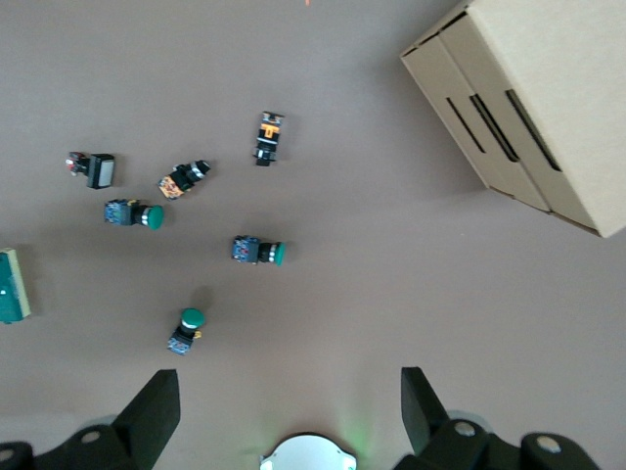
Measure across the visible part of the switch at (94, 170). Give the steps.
Physical size ≈ 6.4 cm
Edge pixels: (69, 169), (113, 172)
Size in the image = √((113 − 69)² + (172 − 169)²) = 44 px
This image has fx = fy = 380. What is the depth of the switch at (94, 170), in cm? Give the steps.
Depth = focal length × physical size / size in the image = 380 × 6.4 / 44 = 55.3 cm
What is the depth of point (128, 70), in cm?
53.7
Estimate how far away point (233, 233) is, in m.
0.612
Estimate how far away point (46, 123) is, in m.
0.558
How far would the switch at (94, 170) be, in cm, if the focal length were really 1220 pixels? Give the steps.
Depth = focal length × physical size / size in the image = 1220 × 6.4 / 44 = 177.5 cm
